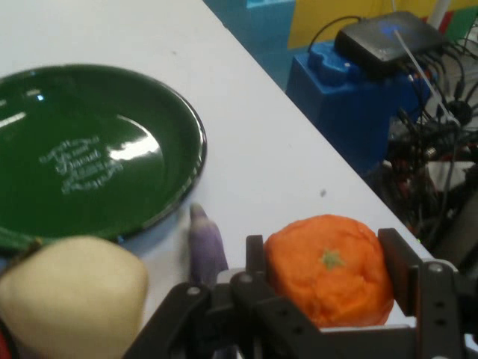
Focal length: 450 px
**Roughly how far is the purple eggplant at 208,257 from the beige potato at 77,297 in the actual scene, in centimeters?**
9.0cm or so.

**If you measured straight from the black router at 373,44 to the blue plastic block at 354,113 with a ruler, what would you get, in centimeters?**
The distance is about 15.3cm.

